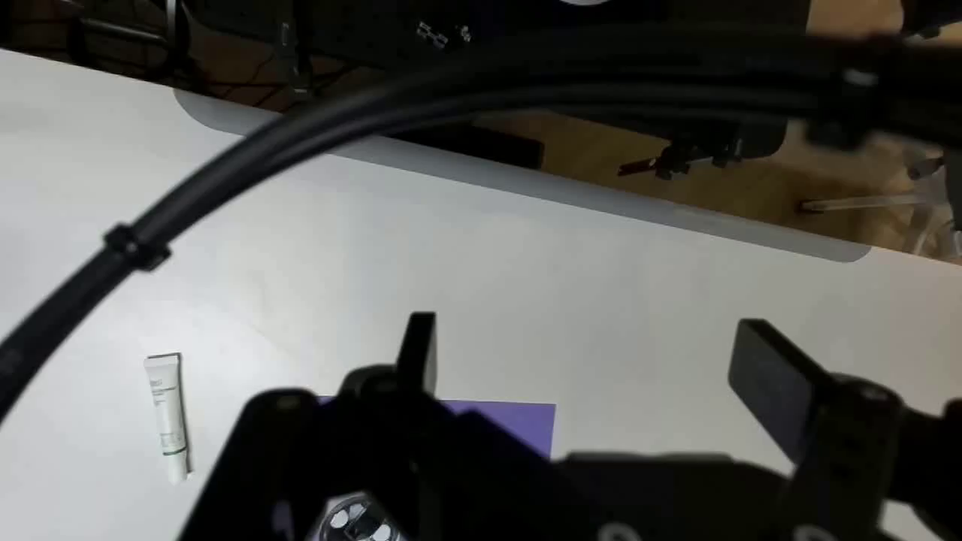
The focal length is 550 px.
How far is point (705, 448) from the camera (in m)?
0.804
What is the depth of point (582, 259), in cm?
72.3
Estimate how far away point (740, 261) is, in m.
0.784
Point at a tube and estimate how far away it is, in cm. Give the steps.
Location: (167, 409)
Opposite edges: (162, 355), (179, 481)
Apparent span = √((179 - 162)² + (481 - 355)²) = 127 px
Real span ≈ 14.5 cm
Distance from the camera = focal length × real span / apparent span = 550 × 14.5 / 127 = 62.8 cm
